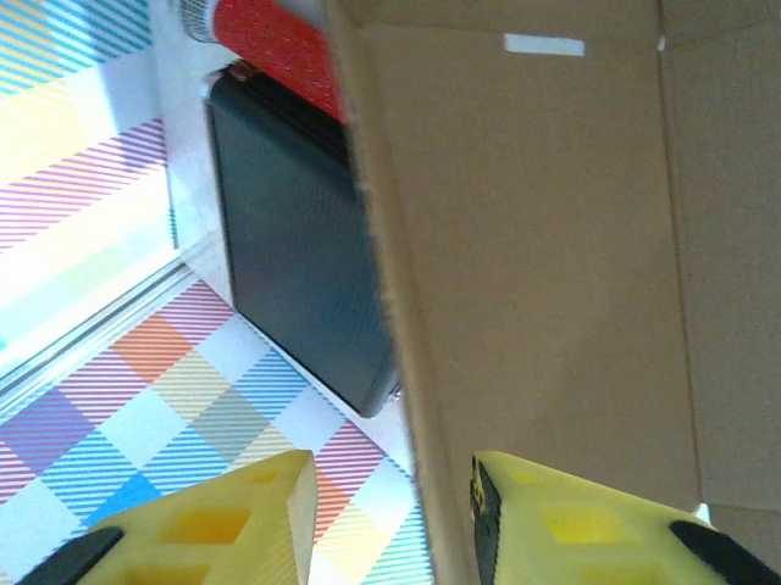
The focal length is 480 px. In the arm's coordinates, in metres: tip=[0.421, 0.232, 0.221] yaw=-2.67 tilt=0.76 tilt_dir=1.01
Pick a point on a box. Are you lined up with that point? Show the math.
Box: pixel (568, 159)
Going straight down, the gripper lands at: (678, 120)
Error right in the image ~ -0.022 m
Error up in the image ~ 0.001 m
Image right, in the arm's axes = (cos(yaw), sin(yaw)) = (cos(-2.67), sin(-2.67)) = (-0.891, -0.454)
Image up, in the arm's axes = (-sin(yaw), cos(yaw)) = (0.454, -0.891)
Move = error right * image right + error up * image up = -0.022 * (-0.891, -0.454) + 0.001 * (0.454, -0.891) = (0.020, 0.009) m
Goal = tip + move = (0.421, 0.232) + (0.020, 0.009) = (0.441, 0.241) m
Distance to move = sqrt(0.020**2 + 0.009**2) = 0.022 m
Lined up (within 0.02 m)? 0.022 >= 0.02, so no
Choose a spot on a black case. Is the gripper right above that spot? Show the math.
Black case: pixel (299, 250)
Going straight down, the gripper lands at: (678, 120)
Error right in the image ~ -0.198 m
Error up in the image ~ -0.146 m
Image right, in the arm's axes = (cos(yaw), sin(yaw)) = (cos(-2.67), sin(-2.67)) = (-0.891, -0.454)
Image up, in the arm's axes = (-sin(yaw), cos(yaw)) = (0.454, -0.891)
Move = error right * image right + error up * image up = -0.198 * (-0.891, -0.454) + (-0.146) * (0.454, -0.891) = (0.110, 0.220) m
Goal = tip + move = (0.421, 0.232) + (0.110, 0.220) = (0.531, 0.452) m
Distance to move = sqrt(0.110**2 + 0.220**2) = 0.246 m
Lined up (within 0.02 m)? 0.246 >= 0.02, so no
